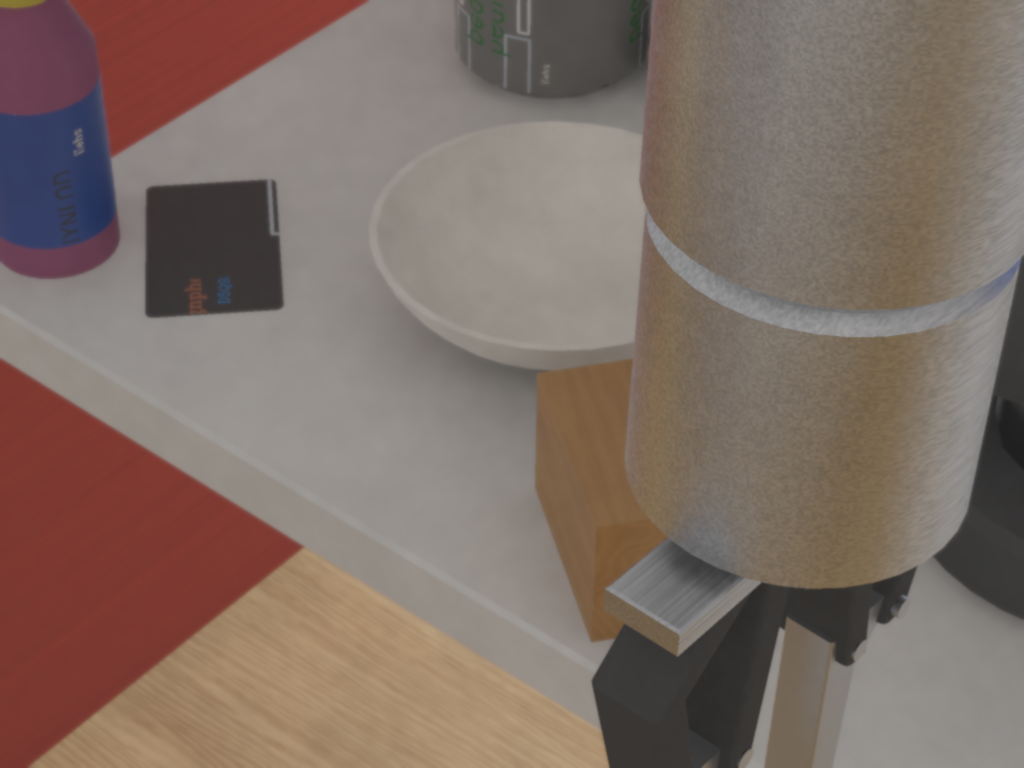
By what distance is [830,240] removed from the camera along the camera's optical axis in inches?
13.06

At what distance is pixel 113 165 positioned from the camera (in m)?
0.979

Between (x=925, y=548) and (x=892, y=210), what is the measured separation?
75 mm

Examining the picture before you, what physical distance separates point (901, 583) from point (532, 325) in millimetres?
457

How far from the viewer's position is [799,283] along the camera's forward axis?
13.30 inches

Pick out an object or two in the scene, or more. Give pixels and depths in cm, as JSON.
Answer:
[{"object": "bowl", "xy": [520, 242], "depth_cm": 93.5}]

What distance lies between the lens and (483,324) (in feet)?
2.938

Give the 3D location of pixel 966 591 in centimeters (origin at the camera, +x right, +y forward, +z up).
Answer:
(15.6, 79.6, -7.1)

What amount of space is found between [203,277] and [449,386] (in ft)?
0.385

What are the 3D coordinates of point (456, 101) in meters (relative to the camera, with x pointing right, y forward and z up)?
(-0.024, 1.017, 0.124)

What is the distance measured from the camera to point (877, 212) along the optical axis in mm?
328

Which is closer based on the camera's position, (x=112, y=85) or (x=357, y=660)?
(x=112, y=85)

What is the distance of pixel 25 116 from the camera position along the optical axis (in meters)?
0.869

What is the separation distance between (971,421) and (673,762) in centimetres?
7.9

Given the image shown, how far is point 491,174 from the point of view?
93.8 centimetres

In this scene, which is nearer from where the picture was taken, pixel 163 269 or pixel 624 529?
pixel 624 529

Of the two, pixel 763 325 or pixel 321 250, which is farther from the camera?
pixel 321 250

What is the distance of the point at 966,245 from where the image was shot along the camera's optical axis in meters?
0.336
